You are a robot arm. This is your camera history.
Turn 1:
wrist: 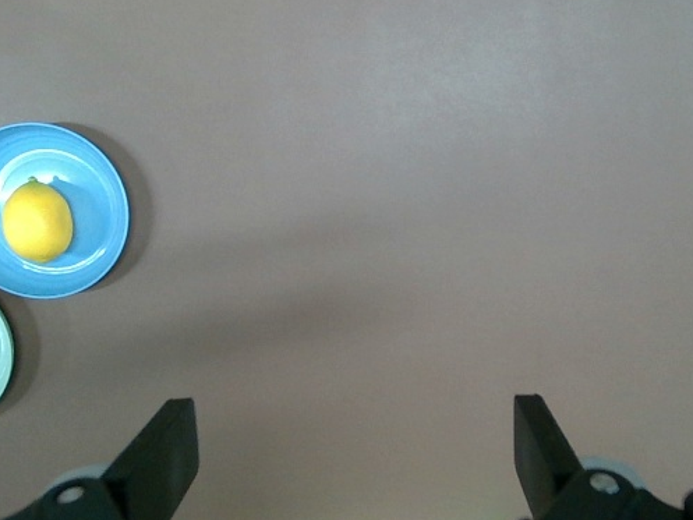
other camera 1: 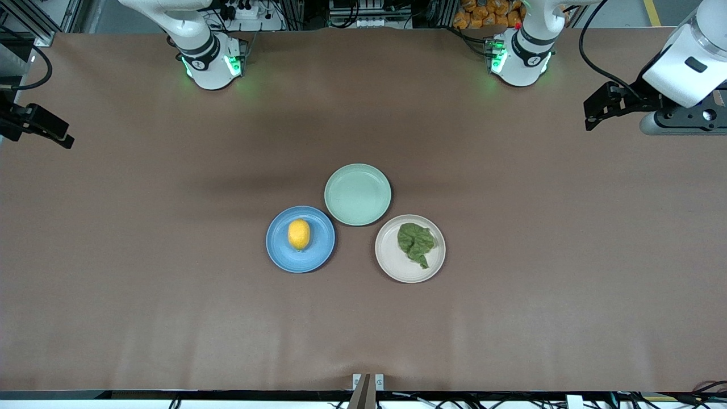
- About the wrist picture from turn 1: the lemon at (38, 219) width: 3.1 inches
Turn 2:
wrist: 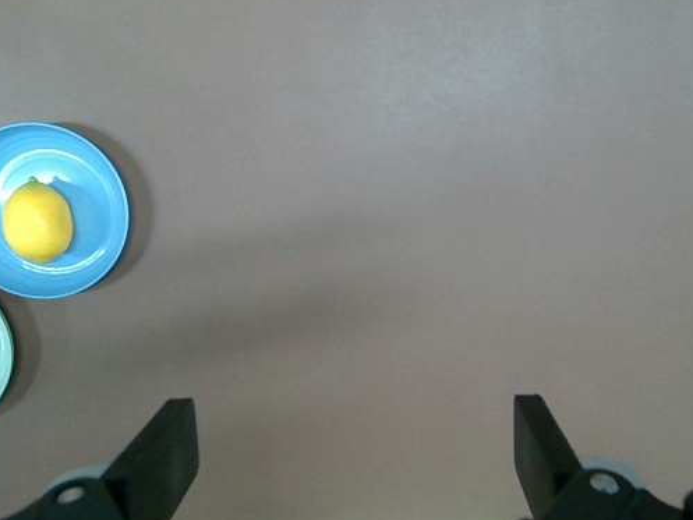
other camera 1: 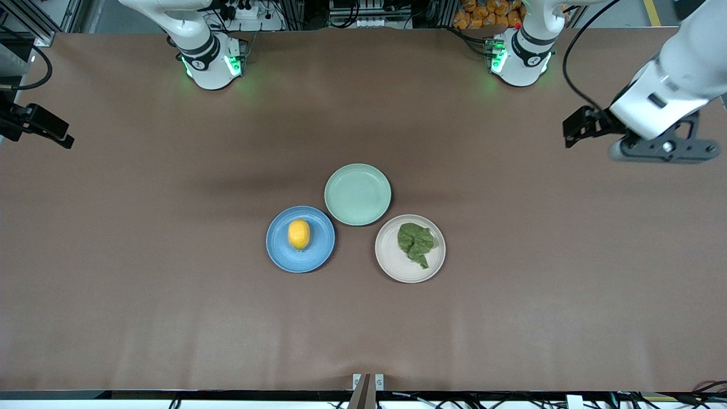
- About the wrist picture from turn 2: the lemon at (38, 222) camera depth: 22.0 inches
